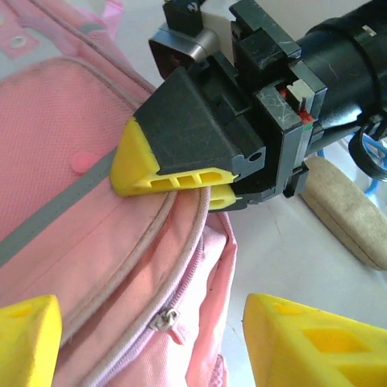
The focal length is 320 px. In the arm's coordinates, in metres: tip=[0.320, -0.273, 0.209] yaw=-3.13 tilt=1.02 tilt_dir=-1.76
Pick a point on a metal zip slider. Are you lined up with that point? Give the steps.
Metal zip slider: at (167, 320)
Where the gripper would land, going straight down: (119, 330)
Error right in the image ≈ 0.024 m
Error up in the image ≈ 0.007 m
Image right, in the arm's axes = (cos(yaw), sin(yaw)) = (cos(-3.13), sin(-3.13)) = (-1.000, -0.012)
Image up, in the arm's axes = (-sin(yaw), cos(yaw)) = (0.012, -1.000)
Move = error right × image right + error up × image up = 0.024 × (-1.000, -0.012) + 0.007 × (0.012, -1.000) = (-0.024, -0.007) m
Target = tip + move = (0.320, -0.273) + (-0.024, -0.007) = (0.296, -0.280) m
Length of the move = √((-0.024)² + (-0.007)²) = 0.025 m
Lined up (within 0.02 m)? 0.025 ≥ 0.02, so no
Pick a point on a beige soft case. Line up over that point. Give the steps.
Beige soft case: at (352, 210)
Where the gripper would land, going straight down: (119, 330)
Error right in the image ≈ 0.304 m
Error up in the image ≈ 0.155 m
Image right, in the arm's axes = (cos(yaw), sin(yaw)) = (cos(-3.13), sin(-3.13)) = (-1.000, -0.012)
Image up, in the arm's axes = (-sin(yaw), cos(yaw)) = (0.012, -1.000)
Move = error right × image right + error up × image up = 0.304 × (-1.000, -0.012) + 0.155 × (0.012, -1.000) = (-0.302, -0.159) m
Target = tip + move = (0.320, -0.273) + (-0.302, -0.159) = (0.018, -0.432) m
Length of the move = √((-0.302)² + (-0.159)²) = 0.341 m
Lined up before moving (within 0.02 m)? 0.341 ≥ 0.02, so no
